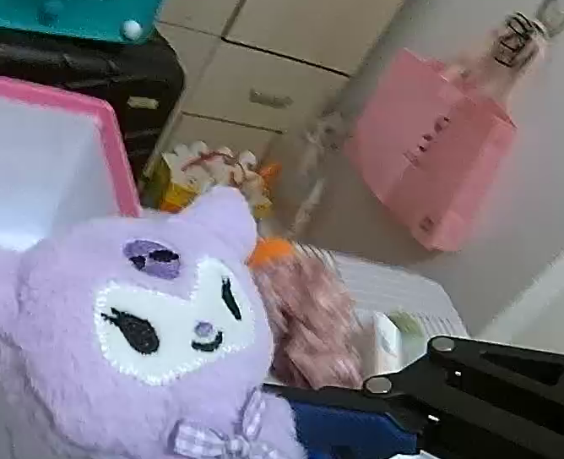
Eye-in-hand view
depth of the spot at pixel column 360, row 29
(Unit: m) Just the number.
1.296
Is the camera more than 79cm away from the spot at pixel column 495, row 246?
yes
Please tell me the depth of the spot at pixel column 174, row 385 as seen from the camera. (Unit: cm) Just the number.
13.0
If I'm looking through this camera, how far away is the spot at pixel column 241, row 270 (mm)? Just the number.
166
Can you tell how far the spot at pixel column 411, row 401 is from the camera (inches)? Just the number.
6.4
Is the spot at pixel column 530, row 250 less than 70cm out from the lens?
no
